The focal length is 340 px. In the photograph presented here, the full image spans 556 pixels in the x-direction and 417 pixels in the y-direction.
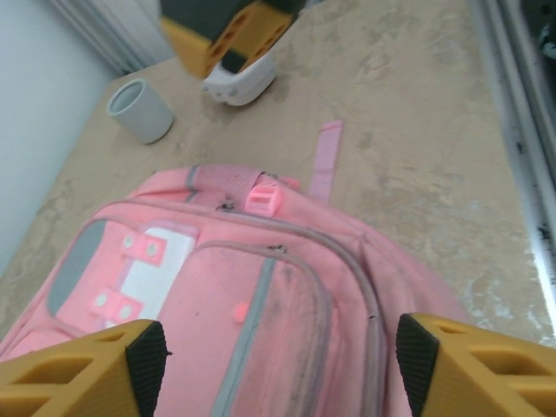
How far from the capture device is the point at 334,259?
0.827 ft

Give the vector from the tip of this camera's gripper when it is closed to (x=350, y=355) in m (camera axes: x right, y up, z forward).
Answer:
(0.046, -0.060, 0.124)

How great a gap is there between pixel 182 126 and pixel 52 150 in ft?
1.080

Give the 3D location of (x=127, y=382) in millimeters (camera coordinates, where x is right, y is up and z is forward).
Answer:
(-32, -38, 73)

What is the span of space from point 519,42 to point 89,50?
82.6 centimetres

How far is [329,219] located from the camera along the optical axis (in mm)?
297

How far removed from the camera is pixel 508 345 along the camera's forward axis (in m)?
0.070

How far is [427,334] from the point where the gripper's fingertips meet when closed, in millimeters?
37

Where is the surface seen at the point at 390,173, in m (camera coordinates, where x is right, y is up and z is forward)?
(0.115, 0.035, 0.338)

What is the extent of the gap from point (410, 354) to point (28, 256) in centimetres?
62.8

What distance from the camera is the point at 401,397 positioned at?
0.203 meters

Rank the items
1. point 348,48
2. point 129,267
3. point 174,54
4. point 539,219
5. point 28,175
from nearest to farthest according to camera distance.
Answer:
point 539,219 < point 129,267 < point 348,48 < point 28,175 < point 174,54

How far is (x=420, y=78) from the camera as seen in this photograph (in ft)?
1.266

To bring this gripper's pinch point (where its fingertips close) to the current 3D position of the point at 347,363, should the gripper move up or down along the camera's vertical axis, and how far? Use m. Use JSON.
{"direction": "down", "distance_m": 0.064}

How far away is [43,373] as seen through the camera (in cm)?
6.9

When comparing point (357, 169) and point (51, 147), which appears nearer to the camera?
point (357, 169)

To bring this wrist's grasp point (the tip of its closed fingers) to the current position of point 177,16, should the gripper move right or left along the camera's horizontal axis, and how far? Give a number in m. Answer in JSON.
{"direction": "left", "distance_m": 0.056}

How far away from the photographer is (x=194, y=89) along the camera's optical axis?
1.937ft

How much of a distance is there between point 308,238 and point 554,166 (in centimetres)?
21.3

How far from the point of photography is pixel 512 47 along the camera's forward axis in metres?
0.353

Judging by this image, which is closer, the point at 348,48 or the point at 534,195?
the point at 534,195

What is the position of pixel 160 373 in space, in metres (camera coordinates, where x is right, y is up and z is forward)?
(-0.031, -0.045, 0.092)

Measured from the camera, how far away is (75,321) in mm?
318

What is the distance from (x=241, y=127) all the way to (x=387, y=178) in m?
0.228

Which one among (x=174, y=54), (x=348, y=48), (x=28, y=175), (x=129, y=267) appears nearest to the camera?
(x=129, y=267)

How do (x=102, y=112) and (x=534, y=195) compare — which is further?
(x=102, y=112)

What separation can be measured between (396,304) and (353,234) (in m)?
0.067
